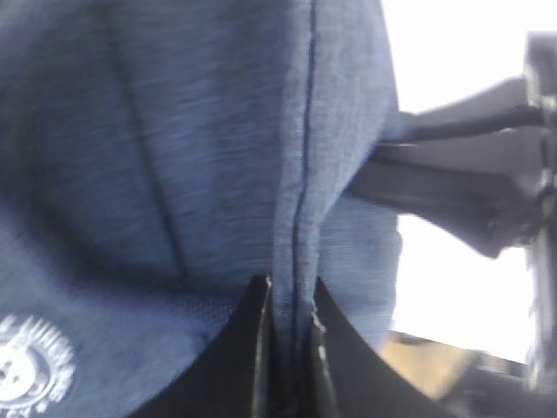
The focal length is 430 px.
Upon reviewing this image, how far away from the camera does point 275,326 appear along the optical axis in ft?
0.313

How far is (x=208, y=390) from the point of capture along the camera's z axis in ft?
0.220

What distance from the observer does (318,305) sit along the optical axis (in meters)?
0.098

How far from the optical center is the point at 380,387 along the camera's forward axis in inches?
2.69

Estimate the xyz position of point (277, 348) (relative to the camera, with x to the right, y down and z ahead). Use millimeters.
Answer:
(0, 34, 94)

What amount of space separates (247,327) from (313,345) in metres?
0.014

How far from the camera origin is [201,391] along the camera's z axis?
6.7cm

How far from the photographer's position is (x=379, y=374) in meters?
0.073

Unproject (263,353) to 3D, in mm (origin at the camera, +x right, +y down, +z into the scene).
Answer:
(-3, 30, 82)

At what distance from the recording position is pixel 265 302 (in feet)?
0.325

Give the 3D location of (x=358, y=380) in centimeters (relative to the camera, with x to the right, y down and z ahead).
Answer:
(1.3, 3.0, 7.0)

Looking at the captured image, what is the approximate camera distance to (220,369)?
0.242ft

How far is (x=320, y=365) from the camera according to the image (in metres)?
0.076

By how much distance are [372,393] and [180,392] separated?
0.030 metres
